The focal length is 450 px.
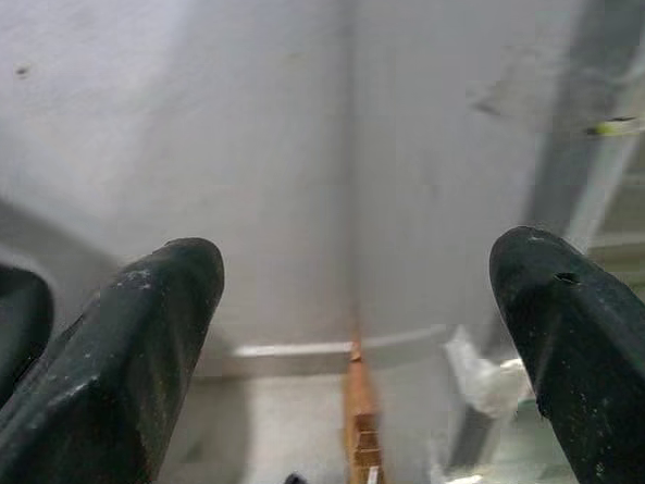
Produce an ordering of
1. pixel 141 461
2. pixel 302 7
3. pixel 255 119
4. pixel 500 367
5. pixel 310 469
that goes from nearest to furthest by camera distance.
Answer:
pixel 141 461 → pixel 500 367 → pixel 302 7 → pixel 255 119 → pixel 310 469

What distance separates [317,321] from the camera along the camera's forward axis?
0.841 meters

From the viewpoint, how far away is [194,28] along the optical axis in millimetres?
516

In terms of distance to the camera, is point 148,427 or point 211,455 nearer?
point 148,427

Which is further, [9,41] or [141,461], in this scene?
[9,41]

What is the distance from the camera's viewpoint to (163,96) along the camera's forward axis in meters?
0.568

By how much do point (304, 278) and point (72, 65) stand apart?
0.463 m

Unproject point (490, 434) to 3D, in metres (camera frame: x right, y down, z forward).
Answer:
(0.091, 0.105, 0.238)

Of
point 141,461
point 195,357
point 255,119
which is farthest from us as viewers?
point 255,119

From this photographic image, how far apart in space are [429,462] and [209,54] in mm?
492

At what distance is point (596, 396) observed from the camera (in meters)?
0.064

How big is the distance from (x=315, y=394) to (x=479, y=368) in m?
0.751

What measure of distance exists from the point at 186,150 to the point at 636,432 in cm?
62.3

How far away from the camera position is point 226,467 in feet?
2.680

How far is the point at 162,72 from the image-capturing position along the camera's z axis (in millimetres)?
548

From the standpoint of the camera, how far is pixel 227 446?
84.2 cm

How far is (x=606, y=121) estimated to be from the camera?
4.77 inches

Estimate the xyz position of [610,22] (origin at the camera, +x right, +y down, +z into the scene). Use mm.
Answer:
(70, -53, 105)

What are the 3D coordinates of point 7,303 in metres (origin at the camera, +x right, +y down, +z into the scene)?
(-0.363, 0.071, 0.510)

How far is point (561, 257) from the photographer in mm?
79

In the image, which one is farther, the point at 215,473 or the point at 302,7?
the point at 215,473

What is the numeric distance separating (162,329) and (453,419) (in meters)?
0.219

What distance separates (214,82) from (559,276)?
55.3 cm
